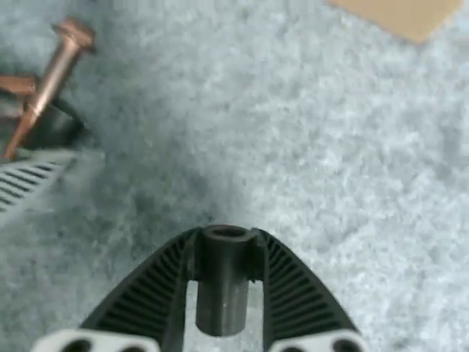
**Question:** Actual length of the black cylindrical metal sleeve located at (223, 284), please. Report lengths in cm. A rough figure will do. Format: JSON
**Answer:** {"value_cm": 4}

